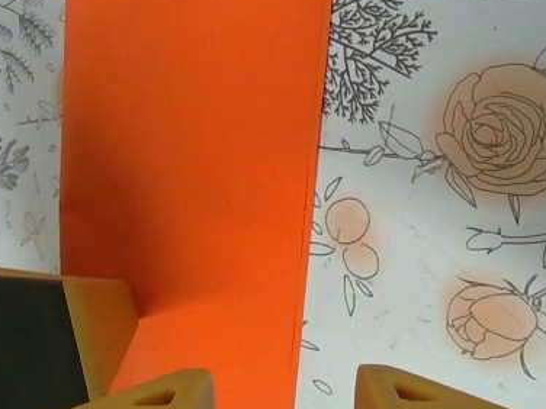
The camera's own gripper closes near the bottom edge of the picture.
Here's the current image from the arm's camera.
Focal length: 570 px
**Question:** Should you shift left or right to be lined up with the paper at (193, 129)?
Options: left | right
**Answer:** left

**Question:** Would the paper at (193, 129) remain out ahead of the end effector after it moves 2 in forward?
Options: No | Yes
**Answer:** Yes

